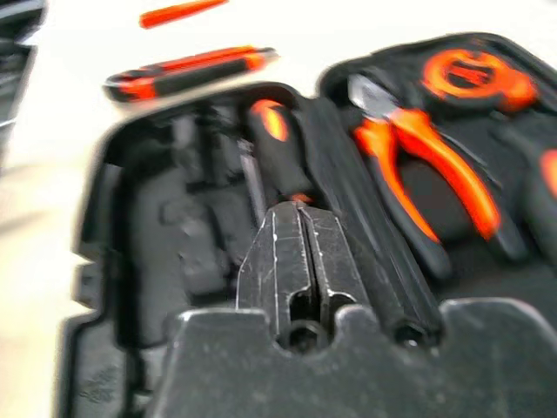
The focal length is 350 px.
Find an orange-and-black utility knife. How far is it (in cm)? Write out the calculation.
Location: (163, 78)
Edge pixels: (108, 92), (274, 51)
Span in pixels = √((274 − 108)² + (92 − 51)²) = 171 px
Real span ≈ 14.1 cm
Depth = focal length × real span / span in pixels = 350 × 14.1 / 171 = 28.9 cm
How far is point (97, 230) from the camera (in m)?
0.178
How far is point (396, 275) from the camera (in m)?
0.135
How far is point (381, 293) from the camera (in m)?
0.064
